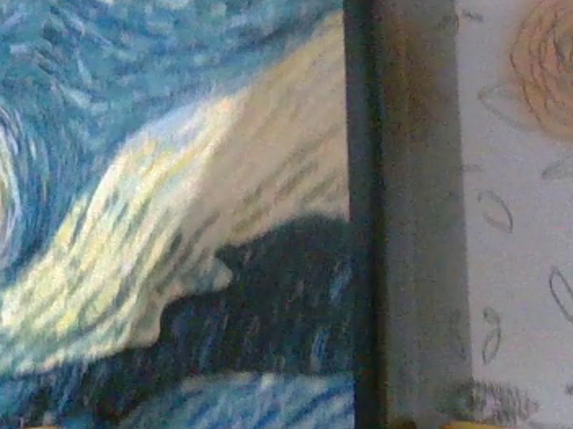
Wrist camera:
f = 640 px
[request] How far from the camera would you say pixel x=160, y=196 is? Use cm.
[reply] 9.4cm
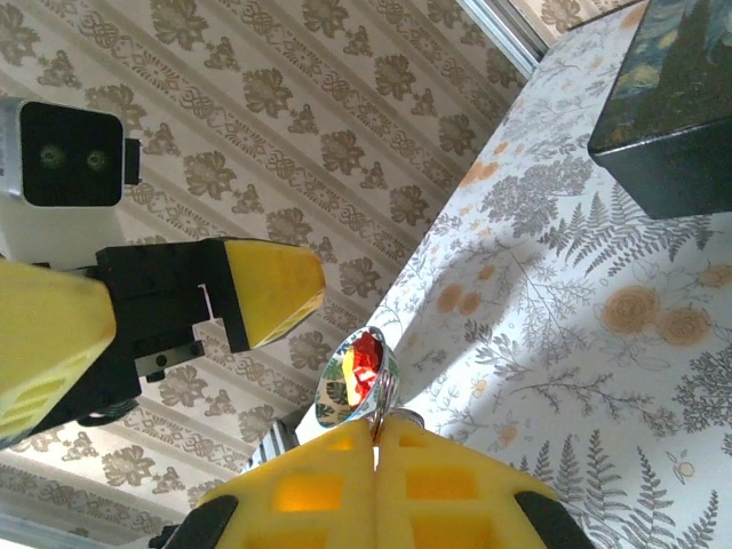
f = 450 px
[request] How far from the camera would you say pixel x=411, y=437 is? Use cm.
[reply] 8.2cm
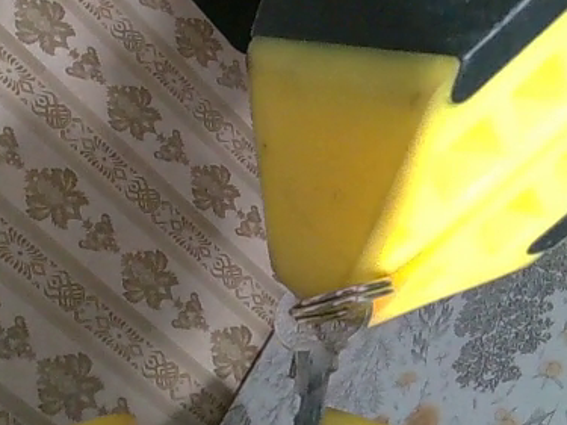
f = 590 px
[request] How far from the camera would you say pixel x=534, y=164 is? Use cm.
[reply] 8.4cm
